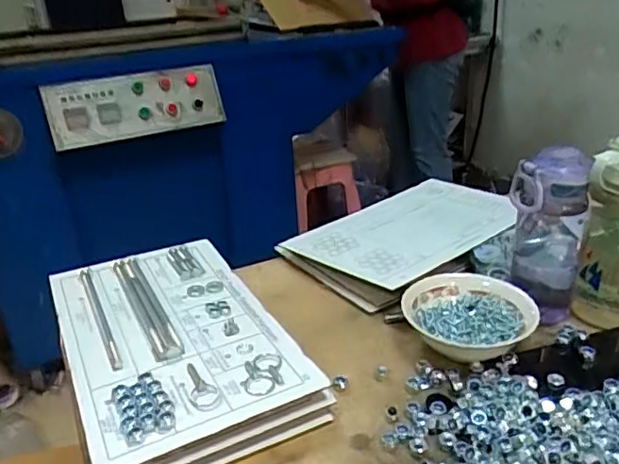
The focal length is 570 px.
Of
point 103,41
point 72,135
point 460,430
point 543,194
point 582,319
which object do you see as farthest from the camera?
point 103,41

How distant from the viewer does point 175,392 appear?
55.9 cm

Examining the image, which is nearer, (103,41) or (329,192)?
(103,41)

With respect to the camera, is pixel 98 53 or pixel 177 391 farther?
pixel 98 53

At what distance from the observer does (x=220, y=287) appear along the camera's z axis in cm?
73.7

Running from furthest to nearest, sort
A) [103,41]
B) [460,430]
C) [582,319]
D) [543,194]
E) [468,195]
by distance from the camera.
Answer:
1. [103,41]
2. [468,195]
3. [582,319]
4. [543,194]
5. [460,430]

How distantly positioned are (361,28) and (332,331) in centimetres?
148.2

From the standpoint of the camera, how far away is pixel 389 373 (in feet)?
2.067

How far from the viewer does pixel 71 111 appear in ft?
4.713

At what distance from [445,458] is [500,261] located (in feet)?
1.219

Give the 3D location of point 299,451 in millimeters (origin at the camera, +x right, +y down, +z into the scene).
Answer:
(-9, 208, 536)

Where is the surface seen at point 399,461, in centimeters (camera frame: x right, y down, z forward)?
(8.3, 21.1, 52.0)

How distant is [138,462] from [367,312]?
1.170 feet

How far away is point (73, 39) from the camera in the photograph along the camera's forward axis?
1.639m

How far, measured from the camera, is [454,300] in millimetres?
712

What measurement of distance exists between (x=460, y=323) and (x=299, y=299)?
0.227 meters

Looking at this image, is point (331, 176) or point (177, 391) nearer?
point (177, 391)

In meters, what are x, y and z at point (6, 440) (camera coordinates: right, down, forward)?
(-0.808, 0.556, 1.506)

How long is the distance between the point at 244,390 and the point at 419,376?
19.0 centimetres

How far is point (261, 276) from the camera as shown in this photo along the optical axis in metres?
0.851

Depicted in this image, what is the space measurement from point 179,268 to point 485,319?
40.5cm

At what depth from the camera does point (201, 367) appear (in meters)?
0.593

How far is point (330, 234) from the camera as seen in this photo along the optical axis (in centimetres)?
86.8
